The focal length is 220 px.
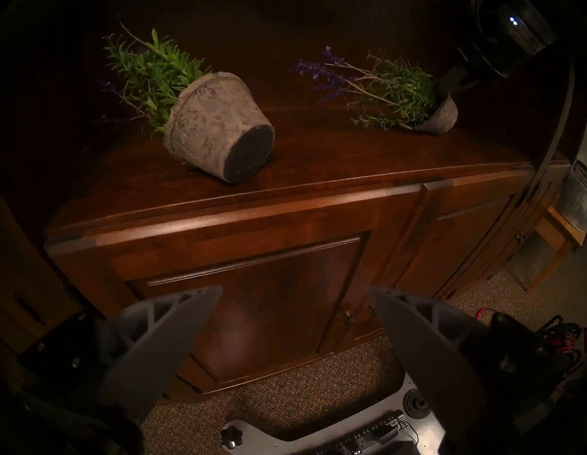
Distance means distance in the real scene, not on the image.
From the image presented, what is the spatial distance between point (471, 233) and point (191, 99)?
543 mm

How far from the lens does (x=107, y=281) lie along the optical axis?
0.643 ft

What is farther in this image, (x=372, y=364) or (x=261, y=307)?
(x=372, y=364)

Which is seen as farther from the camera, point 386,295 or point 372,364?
point 372,364

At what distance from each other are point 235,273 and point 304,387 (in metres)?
0.686

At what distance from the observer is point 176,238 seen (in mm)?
192

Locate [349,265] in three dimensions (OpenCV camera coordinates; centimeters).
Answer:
(8.5, 5.5, 33.1)

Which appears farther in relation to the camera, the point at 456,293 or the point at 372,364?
the point at 456,293

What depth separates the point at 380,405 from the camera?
0.602 metres

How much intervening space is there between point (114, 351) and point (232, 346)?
0.397 meters

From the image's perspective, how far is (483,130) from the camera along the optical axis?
471mm

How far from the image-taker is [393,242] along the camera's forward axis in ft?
1.072

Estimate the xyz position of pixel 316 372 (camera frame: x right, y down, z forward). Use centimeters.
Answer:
(8.5, 51.2, 75.4)

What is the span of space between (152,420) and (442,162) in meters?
1.038

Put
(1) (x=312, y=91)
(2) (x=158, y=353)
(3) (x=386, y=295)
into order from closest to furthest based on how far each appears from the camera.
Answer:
(2) (x=158, y=353)
(3) (x=386, y=295)
(1) (x=312, y=91)

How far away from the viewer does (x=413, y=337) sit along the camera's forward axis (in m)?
0.075

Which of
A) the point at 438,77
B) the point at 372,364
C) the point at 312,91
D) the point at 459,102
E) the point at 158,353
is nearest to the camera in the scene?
the point at 158,353

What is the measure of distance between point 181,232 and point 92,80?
34.0 centimetres

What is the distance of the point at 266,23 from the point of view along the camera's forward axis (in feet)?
1.053

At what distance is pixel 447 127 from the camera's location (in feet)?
1.175

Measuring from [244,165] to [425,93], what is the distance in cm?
33.1

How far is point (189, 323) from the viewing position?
86 millimetres

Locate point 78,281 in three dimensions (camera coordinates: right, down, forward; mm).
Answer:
(-210, 52, 182)
